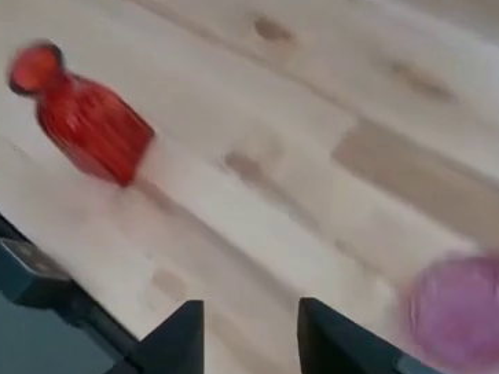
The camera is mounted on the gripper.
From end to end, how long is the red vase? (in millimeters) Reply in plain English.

112 millimeters or so.

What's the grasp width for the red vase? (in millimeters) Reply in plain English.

Best guess: 50 millimeters.

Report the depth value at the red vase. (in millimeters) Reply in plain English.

Roughly 297 millimeters.

